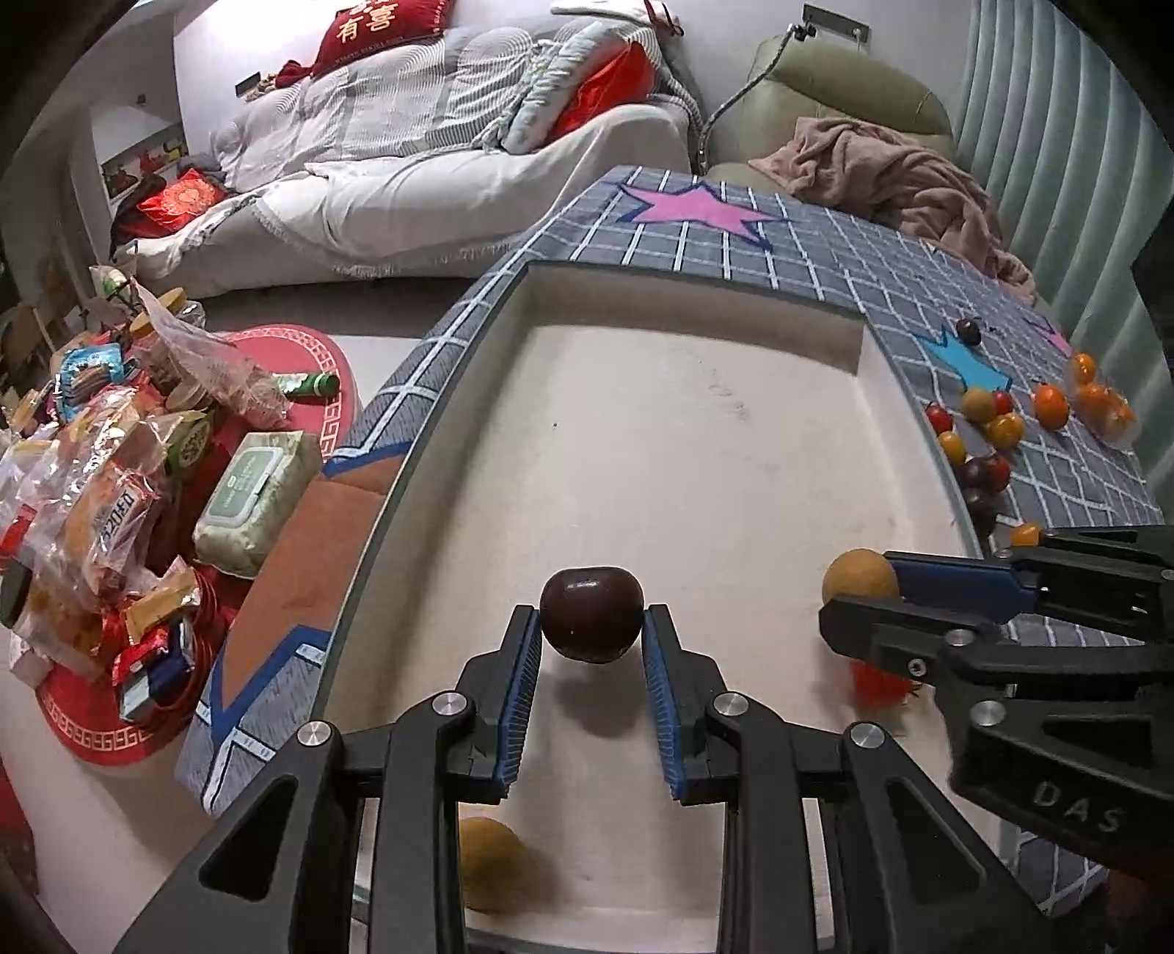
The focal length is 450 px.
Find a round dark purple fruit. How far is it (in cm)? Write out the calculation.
Position in the image: (591, 613)
Opposite edges: (538, 615), (643, 615)
Apparent span = 643 − 538 = 105 px
Physical span ≈ 2.8 cm
Depth = focal length × physical span ÷ apparent span = 450 × 2.8 ÷ 105 = 12.0 cm
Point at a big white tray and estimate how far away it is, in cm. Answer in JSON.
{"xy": [690, 456], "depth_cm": 18.8}
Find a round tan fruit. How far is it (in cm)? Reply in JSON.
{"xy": [859, 577], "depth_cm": 11.7}
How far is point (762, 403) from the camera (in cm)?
21.1
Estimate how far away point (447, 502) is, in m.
0.168
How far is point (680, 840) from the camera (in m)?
0.103
